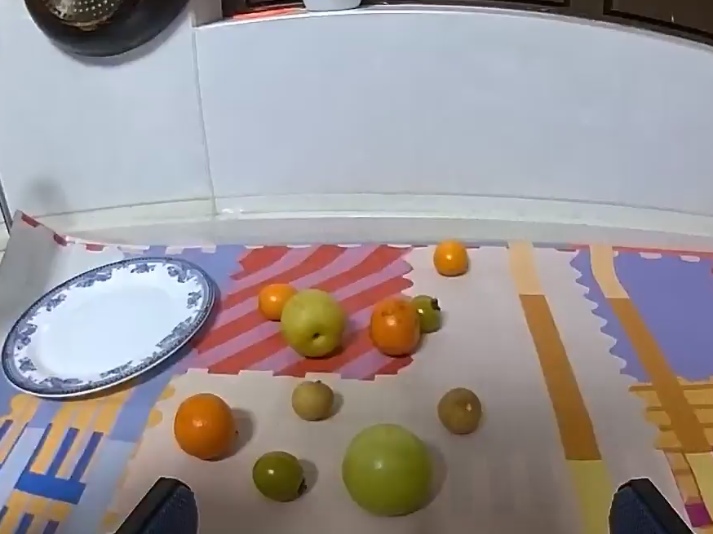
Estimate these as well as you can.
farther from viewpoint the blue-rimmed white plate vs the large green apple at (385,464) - the blue-rimmed white plate
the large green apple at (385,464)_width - 1.9 inches
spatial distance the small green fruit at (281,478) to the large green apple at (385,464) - 2.4 inches
